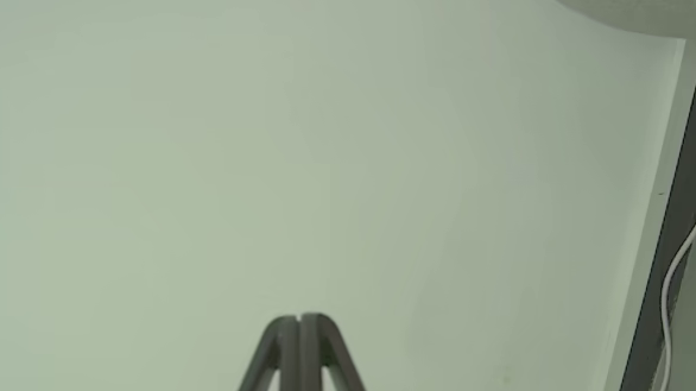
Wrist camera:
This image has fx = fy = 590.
Relative to the camera, the point at (302, 199) sits at a depth of 64.4 cm.
The range from the camera to the point at (507, 21) is 61.9 cm.
Measured from the camera, the point at (94, 121) is 57.7 cm away.
The actual distance between the point at (94, 121) and the point at (415, 139) is close to 32.8 cm.
Seen from the camera, the point at (415, 139) lies at a depth of 64.2 cm.
